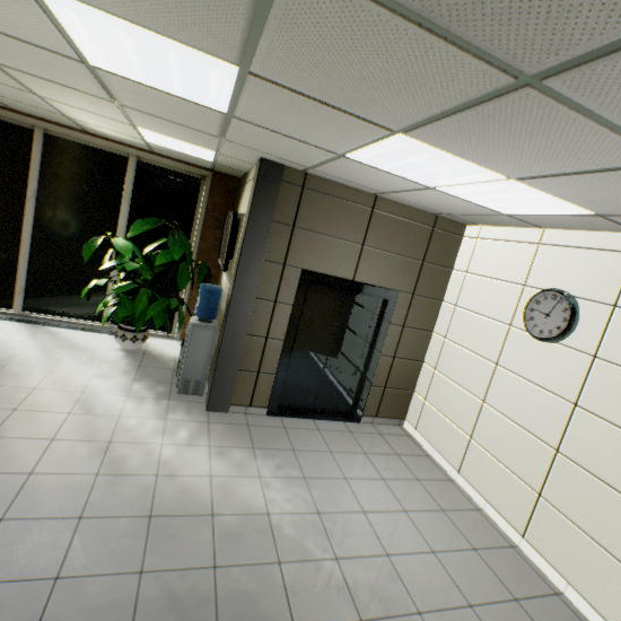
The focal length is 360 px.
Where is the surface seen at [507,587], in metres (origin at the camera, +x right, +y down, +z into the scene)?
(1.74, 2.44, 3.20)

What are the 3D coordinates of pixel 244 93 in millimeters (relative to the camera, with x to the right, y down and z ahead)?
(-423, -1403, 2304)

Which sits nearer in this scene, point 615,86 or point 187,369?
point 615,86

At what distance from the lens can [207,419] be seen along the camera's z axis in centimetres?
464

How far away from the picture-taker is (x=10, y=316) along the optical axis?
20.5ft

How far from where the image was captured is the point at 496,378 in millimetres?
4366

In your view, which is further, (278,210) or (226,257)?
(226,257)

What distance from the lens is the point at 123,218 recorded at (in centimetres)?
649

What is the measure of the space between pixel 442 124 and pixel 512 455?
3.66 m

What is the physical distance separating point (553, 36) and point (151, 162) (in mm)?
6662

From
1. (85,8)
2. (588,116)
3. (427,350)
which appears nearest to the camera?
(588,116)

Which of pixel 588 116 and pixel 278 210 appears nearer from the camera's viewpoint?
pixel 588 116

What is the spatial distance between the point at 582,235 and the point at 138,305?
587 cm

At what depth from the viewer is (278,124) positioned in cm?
279

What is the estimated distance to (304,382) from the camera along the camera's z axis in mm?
5303

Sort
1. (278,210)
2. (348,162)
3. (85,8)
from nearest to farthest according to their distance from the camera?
(85,8) < (348,162) < (278,210)

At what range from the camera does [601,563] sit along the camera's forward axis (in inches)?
121

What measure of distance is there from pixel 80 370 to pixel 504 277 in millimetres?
5762

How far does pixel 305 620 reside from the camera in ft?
8.26

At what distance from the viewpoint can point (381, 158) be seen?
298 centimetres

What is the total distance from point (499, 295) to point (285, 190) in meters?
3.00

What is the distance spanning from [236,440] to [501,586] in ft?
9.66

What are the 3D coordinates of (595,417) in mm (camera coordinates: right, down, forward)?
(2619, 973, 3287)
